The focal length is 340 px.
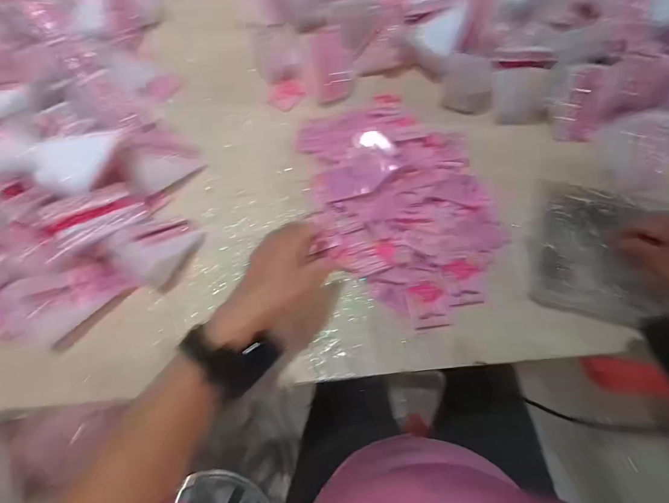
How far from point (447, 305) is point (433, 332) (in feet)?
0.12

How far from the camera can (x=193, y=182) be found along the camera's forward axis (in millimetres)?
453

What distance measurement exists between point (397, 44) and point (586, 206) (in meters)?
0.34

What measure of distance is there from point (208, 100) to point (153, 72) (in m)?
0.08

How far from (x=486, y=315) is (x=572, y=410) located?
0.35m

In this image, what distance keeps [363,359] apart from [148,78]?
50.6 centimetres

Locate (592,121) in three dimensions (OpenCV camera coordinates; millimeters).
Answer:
(360, -181, 471)

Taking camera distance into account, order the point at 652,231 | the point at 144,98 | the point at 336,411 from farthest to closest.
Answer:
the point at 336,411 > the point at 144,98 > the point at 652,231

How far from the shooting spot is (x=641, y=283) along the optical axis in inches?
15.04

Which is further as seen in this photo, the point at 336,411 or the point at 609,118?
the point at 336,411

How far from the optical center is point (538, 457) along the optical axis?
0.55 metres

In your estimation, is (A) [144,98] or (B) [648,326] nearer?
(B) [648,326]

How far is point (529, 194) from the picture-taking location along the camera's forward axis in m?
0.49

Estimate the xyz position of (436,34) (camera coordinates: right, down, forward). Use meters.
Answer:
(0.147, -0.313, 0.488)

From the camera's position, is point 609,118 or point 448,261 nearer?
point 448,261

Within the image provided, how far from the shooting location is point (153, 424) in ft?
0.86

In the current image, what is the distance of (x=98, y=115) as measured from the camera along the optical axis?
18.65 inches

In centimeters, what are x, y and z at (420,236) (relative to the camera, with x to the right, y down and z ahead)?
(10.5, -1.8, 41.2)

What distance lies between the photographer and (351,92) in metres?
0.51

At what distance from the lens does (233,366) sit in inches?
12.94

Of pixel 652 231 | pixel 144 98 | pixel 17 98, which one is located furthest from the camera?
pixel 144 98

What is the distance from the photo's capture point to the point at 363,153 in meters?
0.44

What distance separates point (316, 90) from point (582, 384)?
64.1 cm
